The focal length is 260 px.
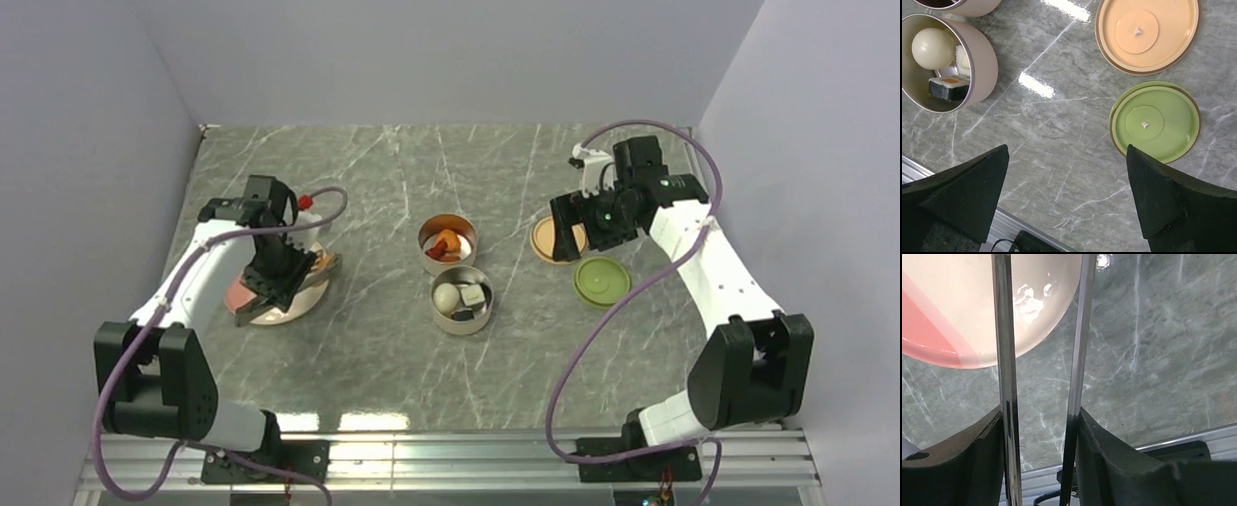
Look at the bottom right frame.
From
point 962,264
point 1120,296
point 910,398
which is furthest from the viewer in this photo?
point 910,398

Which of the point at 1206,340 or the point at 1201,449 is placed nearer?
the point at 1206,340

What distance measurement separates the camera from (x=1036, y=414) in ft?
0.96

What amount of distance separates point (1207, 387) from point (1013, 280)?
0.21 metres

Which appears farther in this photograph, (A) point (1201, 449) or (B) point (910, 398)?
(A) point (1201, 449)

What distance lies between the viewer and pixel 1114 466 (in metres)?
0.07

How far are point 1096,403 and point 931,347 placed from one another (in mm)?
171

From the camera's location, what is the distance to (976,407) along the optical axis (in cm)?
28.6

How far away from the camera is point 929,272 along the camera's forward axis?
180 mm

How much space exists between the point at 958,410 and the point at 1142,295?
0.23m

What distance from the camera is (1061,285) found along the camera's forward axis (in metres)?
0.18

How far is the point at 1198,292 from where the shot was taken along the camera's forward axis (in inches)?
7.78

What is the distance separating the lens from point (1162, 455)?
0.33 m

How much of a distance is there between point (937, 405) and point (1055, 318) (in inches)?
7.24

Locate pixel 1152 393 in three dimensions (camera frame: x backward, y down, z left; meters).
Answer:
(-0.266, 0.014, -0.083)

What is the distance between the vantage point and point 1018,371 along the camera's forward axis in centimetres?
25.0

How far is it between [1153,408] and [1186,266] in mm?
146

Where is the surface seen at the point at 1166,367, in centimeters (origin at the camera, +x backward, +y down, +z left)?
(-24.4, -1.2, -9.0)

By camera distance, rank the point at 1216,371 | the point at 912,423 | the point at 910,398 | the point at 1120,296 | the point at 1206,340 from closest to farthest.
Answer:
the point at 1120,296
the point at 1206,340
the point at 1216,371
the point at 910,398
the point at 912,423

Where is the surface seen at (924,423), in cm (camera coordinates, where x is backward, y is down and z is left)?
(-30.7, 5.5, 18.1)

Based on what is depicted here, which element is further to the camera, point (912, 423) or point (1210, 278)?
point (912, 423)

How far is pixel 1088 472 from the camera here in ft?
0.28

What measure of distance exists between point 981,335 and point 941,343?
0.04 meters
